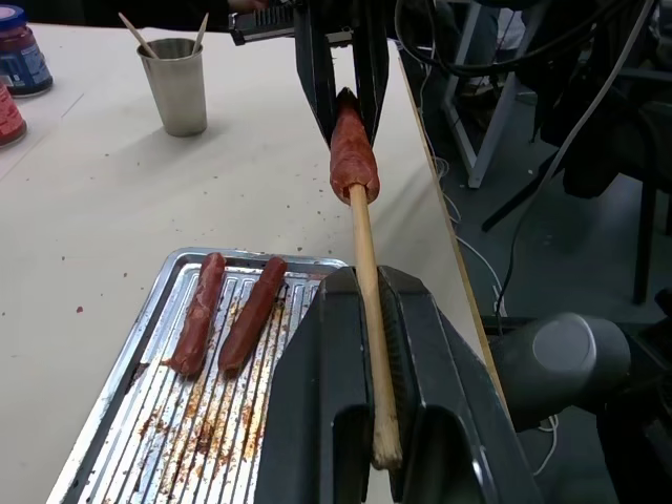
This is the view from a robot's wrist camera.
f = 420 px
### How far is the surface at [377, 437] from me, looking through this camera in mm? A rough figure will do.
~65 millimetres.

### depth check: the surface at [16, 440] beyond the surface at [70, 244]? (Y/N)
N.

### Is the surface at [225, 482] less than 300 millimetres away from where the picture was taken? (Y/N)
Y.

### Which of the surface at [338, 141] and the surface at [186, 370] is at the front, depth-wise?
The surface at [338, 141].

### What's the camera's distance to the surface at [32, 390] in mm? A rough figure will do.
~244 millimetres.

### Could you tell me how far apart the surface at [186, 370] and the surface at [16, 440] really are in mm? A rough figure will do.
~96 millimetres.

